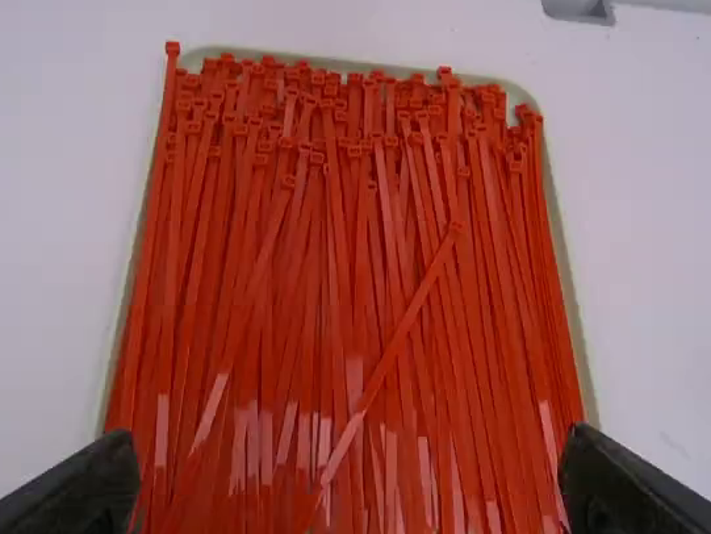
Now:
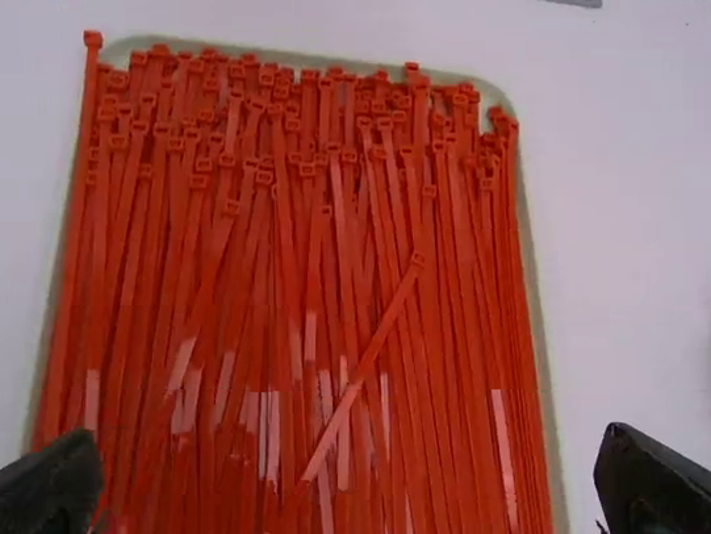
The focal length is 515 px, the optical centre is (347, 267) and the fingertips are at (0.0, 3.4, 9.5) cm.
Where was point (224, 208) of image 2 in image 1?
[283, 181]
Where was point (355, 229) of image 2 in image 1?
[397, 203]
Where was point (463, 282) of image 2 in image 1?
[498, 254]
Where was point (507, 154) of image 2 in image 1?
[534, 143]
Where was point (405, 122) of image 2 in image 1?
[440, 115]
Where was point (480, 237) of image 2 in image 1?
[511, 212]
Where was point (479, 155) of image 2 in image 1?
[507, 144]
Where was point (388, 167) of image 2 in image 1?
[426, 150]
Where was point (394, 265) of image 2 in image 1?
[434, 234]
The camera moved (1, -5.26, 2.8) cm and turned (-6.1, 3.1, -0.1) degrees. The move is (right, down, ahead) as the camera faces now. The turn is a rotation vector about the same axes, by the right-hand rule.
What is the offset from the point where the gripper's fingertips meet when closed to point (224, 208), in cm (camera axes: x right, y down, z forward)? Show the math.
In image 1: (283, 181)
Lens distortion: small
Without the rotation = (283, 181) rotated by (6.1, -3.1, 0.1) degrees = (253, 122)
Disparity in y = 122 - 208 = -86 px
Pixels from centre = 122 - 267 = -145 px
Depth = (focal length * move down - pixels from centre * move ahead) / disparity = (515 * (-5.26) - (-145) * 2.8) / (-86) = (-2708.9 - (-406)) / (-86) = -2302.9 / (-86) = 26.8 cm
Right of the camera = (x - centre x) * depth / focal length = (224 - 347) * 26.8 / 515 = -6.4 cm
Down from the camera = (y - centre y) * depth / focal length = (208 - 267) * 26.8 / 515 = -3.1 cm
Offset = (right, down, depth) - fingertips = (-6.4, -3.1, 26.8) - (0.0, 3.4, 9.5) = (-6.4, -6.5, 17.3) cm
Between the fingers? no
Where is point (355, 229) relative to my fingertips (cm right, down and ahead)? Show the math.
In image 1: (397, 203)
Lens distortion: small
Without the rotation = (397, 203) rotated by (6.1, -3.1, 0.1) degrees = (370, 147)
Disparity in y = 147 - 229 = -82 px
Pixels from centre = 147 - 267 = -120 px
Depth = (focal length * move down - pixels from centre * move ahead) / disparity = (515 * (-5.26) - (-120) * 2.8) / (-82) = (-2708.9 - (-336)) / (-82) = -2372.9 / (-82) = 28.9 cm
Right of the camera = (x - centre x) * depth / focal length = (355 - 347) * 28.9 / 515 = 0.4 cm
Down from the camera = (y - centre y) * depth / focal length = (229 - 267) * 28.9 / 515 = -2.1 cm
Offset = (right, down, depth) - fingertips = (0.4, -2.1, 28.9) - (0.0, 3.4, 9.5) = (0.4, -5.5, 19.4) cm
Between the fingers? no
